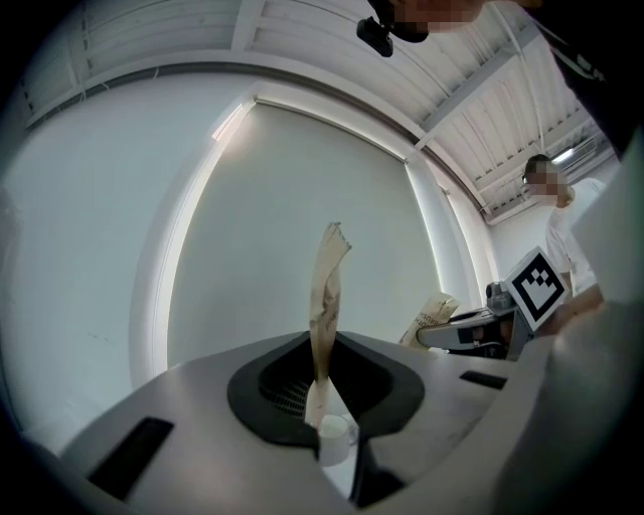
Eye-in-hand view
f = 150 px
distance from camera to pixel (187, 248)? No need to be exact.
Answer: 386 millimetres
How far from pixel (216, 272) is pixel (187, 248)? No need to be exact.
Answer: 126 millimetres
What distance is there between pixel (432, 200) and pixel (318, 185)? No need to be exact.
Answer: 1058 millimetres
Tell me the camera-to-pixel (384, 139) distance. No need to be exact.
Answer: 1152 millimetres
